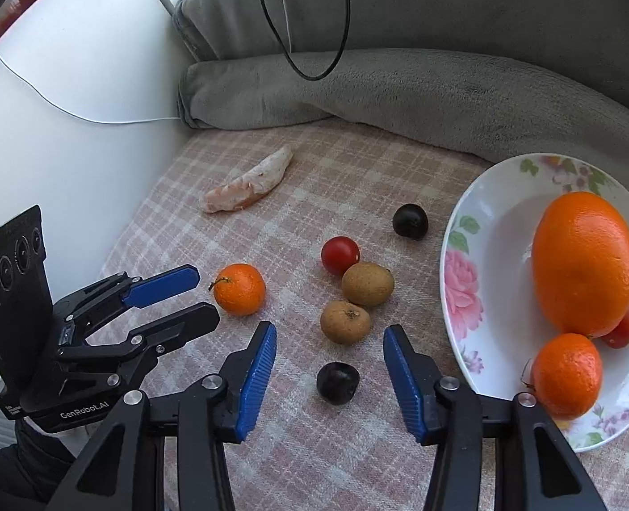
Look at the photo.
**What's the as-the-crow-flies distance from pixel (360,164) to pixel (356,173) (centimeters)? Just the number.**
1.1

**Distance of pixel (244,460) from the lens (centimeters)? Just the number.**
14.2

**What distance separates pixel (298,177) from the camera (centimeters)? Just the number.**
24.1

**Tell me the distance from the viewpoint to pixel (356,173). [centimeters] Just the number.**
22.0

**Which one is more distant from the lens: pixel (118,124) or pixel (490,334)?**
pixel (118,124)

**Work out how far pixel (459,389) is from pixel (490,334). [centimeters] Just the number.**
6.4

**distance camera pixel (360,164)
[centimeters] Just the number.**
22.2

